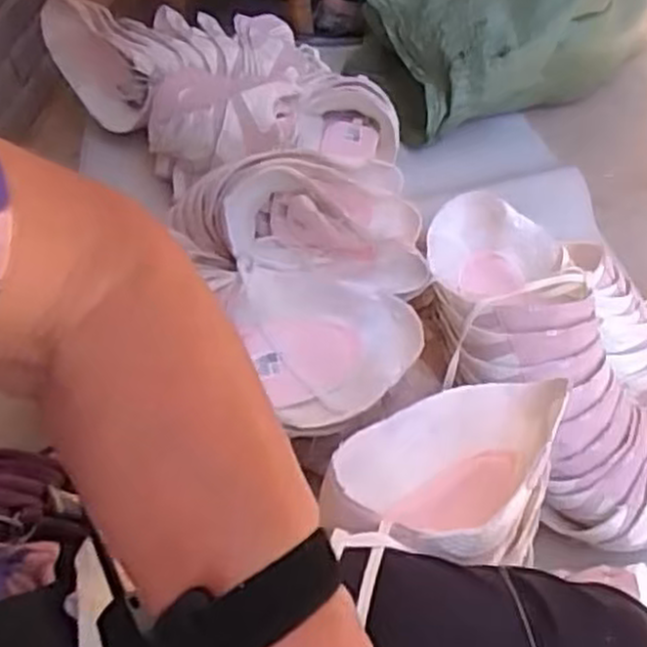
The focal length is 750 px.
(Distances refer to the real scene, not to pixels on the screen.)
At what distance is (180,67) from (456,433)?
827 millimetres

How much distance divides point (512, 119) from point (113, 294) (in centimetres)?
118.2

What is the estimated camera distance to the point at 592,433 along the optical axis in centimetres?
72.8

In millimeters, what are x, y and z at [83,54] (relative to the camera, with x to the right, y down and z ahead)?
(-350, -410, 1172)

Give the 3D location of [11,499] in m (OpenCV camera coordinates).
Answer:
(-0.138, 0.076, 0.411)

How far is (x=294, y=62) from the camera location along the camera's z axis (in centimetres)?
126.3

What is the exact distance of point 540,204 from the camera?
1167mm

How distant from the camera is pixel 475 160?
1.242 meters

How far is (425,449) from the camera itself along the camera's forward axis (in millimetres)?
599

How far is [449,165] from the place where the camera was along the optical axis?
1249 mm

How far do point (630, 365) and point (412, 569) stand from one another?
492 mm

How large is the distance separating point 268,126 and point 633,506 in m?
0.689

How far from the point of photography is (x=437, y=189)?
1228mm

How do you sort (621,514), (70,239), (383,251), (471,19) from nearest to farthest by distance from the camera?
(70,239), (621,514), (383,251), (471,19)

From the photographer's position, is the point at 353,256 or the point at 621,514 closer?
the point at 621,514

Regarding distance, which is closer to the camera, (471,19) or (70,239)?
(70,239)

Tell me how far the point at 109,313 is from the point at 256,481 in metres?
0.077

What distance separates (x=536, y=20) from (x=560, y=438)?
2.417ft

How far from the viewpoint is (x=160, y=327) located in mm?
281

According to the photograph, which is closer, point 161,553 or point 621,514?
point 161,553

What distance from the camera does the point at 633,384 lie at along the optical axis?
0.814 meters

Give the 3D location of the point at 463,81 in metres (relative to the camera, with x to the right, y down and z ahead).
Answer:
(0.232, -0.401, 1.186)

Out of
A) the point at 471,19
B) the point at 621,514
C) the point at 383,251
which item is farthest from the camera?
the point at 471,19
